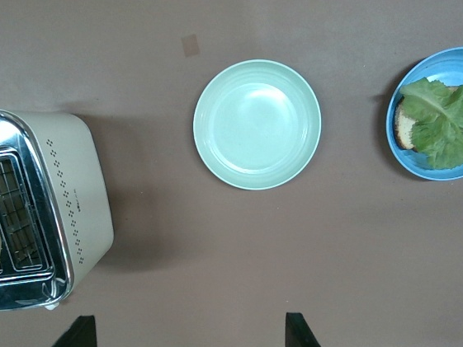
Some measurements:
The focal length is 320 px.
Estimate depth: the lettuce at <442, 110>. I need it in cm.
46.7 centimeters.
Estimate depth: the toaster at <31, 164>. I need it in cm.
36.3 centimeters.
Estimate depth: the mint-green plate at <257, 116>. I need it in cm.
50.9 centimeters.
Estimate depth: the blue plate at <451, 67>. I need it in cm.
48.4 centimeters.
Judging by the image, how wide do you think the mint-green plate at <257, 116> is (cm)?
19.9 centimeters.
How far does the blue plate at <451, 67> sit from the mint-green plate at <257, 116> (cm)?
30.3 centimeters.
